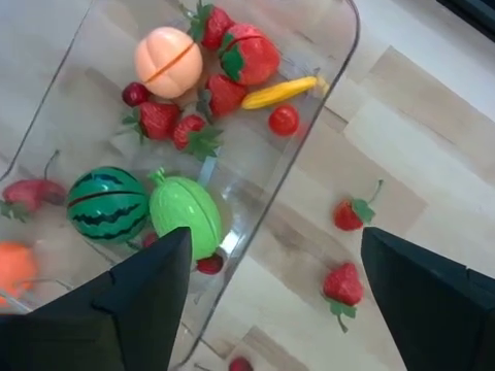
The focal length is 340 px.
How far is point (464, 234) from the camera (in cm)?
28.3
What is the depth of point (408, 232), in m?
0.29
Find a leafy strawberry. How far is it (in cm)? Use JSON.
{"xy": [197, 140], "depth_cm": 27.9}
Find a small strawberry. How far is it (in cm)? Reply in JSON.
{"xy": [341, 288], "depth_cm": 26.6}
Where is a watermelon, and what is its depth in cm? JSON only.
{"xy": [107, 196], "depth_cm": 24.6}
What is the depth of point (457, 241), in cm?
28.3
